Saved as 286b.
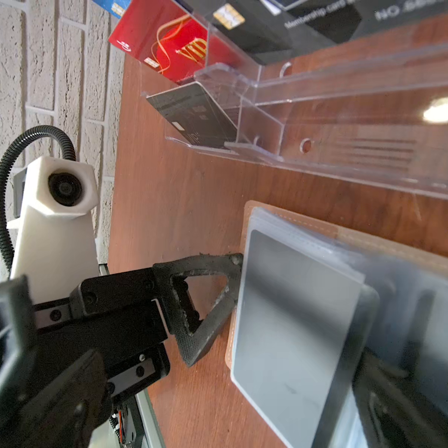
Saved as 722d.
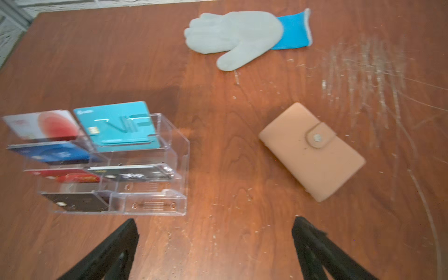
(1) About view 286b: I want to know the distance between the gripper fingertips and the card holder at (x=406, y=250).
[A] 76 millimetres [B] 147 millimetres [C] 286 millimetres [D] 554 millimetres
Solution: [A]
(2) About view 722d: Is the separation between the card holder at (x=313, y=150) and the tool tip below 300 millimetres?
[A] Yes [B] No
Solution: [A]
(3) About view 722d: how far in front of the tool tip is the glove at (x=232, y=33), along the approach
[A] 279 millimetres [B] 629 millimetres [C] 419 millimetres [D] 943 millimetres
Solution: [A]
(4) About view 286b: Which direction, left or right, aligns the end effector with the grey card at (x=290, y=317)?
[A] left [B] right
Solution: [B]
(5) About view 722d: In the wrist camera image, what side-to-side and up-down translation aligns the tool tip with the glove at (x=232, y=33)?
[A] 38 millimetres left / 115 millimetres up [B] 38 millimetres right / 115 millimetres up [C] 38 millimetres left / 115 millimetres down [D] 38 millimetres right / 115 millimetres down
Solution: [B]
